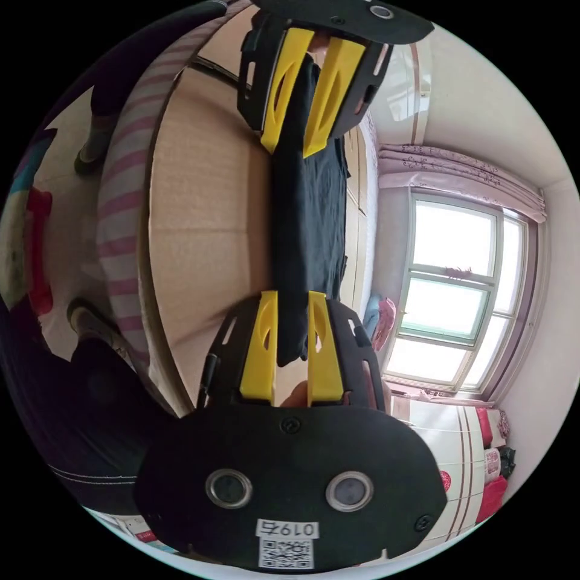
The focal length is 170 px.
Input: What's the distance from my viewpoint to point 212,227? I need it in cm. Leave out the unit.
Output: 16.0
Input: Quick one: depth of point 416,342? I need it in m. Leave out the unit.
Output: 2.849
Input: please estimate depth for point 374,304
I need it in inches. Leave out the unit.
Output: 88.4
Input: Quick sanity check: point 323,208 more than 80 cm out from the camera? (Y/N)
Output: N
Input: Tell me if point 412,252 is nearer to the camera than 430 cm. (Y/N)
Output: Y
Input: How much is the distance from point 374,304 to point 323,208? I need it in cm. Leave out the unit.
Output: 220.8
